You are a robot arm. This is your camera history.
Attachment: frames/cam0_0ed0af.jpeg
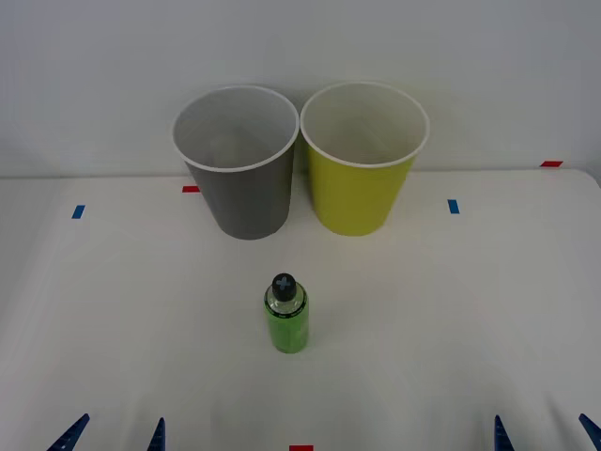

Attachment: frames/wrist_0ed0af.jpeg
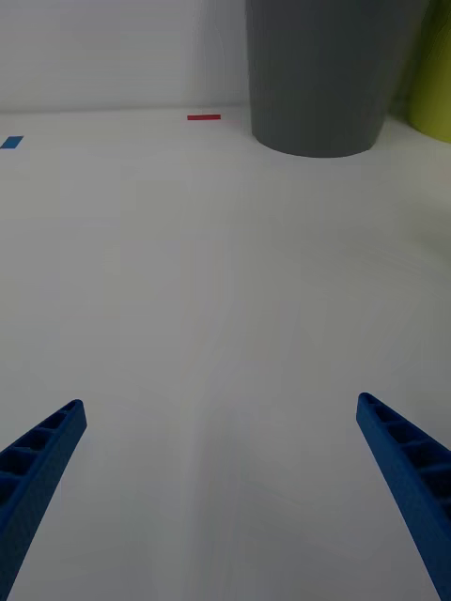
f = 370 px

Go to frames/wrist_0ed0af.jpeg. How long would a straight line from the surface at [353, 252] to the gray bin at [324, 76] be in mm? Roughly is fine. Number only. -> 187
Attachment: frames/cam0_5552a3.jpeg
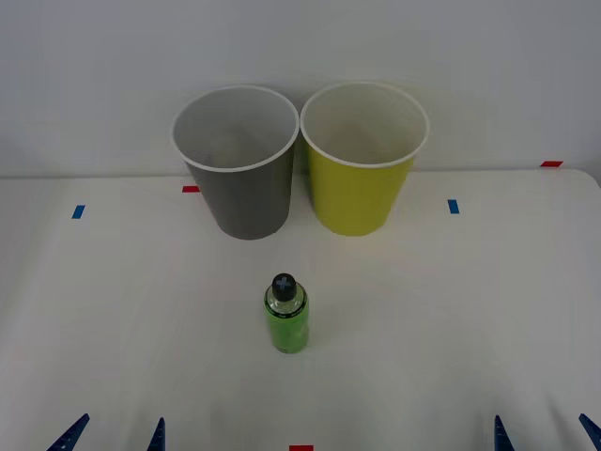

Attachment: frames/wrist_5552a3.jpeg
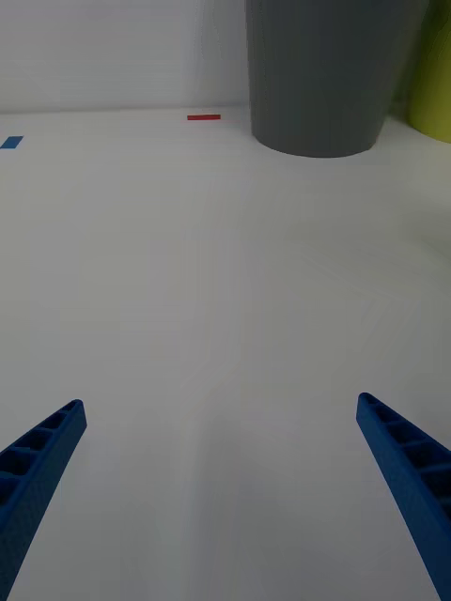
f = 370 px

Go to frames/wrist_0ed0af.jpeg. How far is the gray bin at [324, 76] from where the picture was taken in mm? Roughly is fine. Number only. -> 351
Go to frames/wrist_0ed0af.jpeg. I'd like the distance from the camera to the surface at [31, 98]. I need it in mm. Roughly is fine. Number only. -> 506
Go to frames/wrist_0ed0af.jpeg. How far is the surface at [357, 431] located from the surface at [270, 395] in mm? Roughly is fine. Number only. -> 47
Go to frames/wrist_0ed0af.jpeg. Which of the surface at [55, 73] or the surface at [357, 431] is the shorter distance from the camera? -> surface at [357, 431]
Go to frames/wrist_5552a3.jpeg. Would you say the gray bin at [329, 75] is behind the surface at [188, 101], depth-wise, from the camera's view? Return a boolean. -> false
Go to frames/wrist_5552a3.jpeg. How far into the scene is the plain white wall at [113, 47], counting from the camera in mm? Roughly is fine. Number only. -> 470
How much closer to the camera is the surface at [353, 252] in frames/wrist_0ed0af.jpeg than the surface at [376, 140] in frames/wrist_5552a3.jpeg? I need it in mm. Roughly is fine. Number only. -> 152
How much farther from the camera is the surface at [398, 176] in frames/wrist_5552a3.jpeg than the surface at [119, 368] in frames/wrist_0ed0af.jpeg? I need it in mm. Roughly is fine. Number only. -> 163
